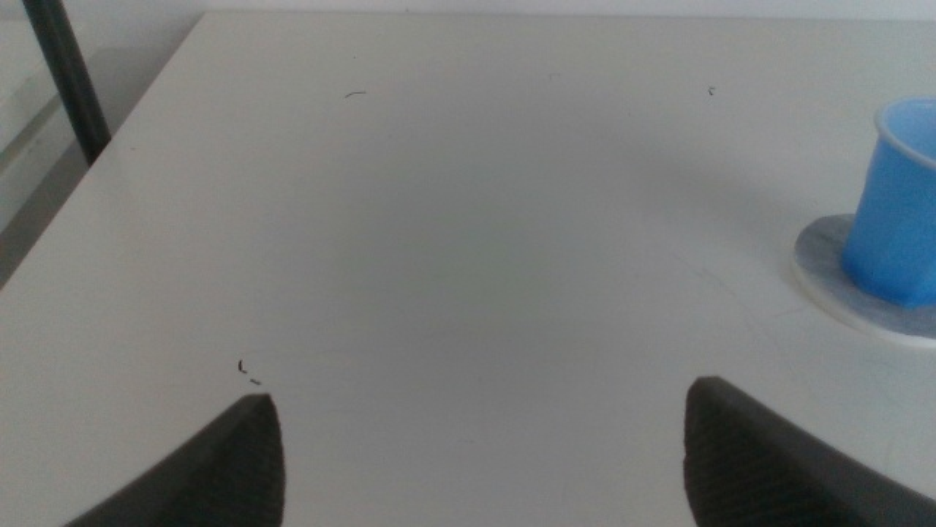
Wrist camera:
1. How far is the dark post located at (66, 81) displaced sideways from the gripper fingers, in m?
0.232 meters to the left
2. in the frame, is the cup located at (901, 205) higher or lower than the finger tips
higher
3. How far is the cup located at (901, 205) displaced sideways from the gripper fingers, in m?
0.178 meters to the right
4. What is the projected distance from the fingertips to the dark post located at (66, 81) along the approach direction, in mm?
291 millimeters
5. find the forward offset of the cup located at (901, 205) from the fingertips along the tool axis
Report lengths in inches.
6.6 inches
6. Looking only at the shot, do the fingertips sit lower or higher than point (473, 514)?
higher
